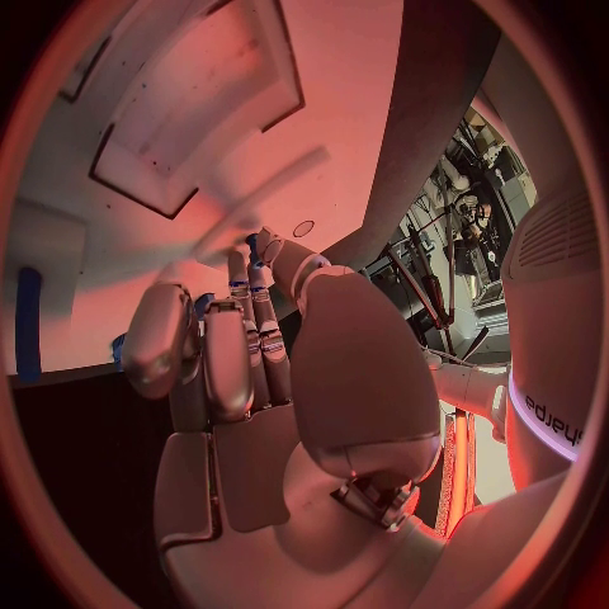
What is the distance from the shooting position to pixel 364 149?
10.5 cm

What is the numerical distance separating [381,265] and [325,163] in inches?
54.10

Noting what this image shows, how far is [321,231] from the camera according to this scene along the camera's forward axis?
19.2 centimetres

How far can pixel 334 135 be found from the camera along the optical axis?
3.34 inches

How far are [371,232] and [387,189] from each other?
0.124 m

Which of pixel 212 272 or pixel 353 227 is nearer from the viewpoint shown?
pixel 212 272

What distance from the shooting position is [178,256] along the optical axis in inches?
4.12

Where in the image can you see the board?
(152,141)

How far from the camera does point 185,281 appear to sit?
12.8 centimetres

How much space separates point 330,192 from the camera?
5.33 inches

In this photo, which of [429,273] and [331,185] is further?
[429,273]

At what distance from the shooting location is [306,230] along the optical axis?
16.6 cm

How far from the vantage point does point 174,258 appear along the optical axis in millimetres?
103

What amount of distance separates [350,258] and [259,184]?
0.342 metres

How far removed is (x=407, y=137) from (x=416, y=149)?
33mm

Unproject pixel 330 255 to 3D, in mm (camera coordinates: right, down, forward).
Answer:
(55, -68, 295)

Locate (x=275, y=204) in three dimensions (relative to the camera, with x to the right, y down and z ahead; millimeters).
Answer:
(-17, -56, 112)

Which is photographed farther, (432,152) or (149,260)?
(432,152)
